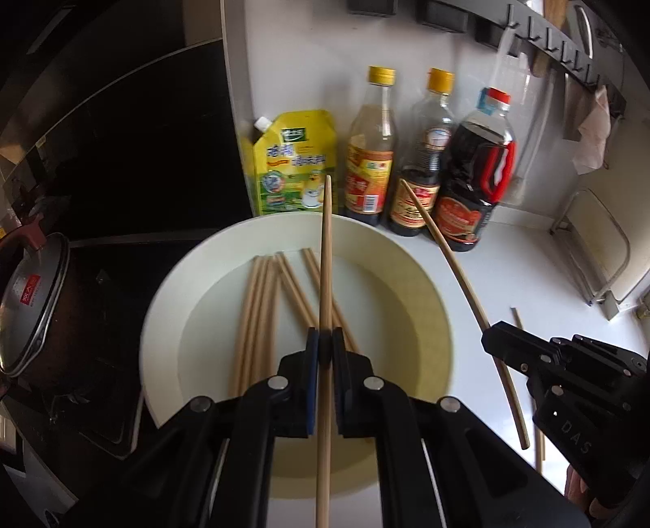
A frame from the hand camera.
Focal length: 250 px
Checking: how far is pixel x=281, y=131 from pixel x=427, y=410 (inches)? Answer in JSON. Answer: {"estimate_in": 14.7}
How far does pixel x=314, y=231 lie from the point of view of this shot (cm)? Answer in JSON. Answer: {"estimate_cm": 30.4}
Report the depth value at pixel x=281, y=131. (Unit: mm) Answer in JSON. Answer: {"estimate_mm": 324}
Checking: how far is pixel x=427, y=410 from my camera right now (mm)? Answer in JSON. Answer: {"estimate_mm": 69}
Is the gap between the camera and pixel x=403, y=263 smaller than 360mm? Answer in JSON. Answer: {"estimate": true}
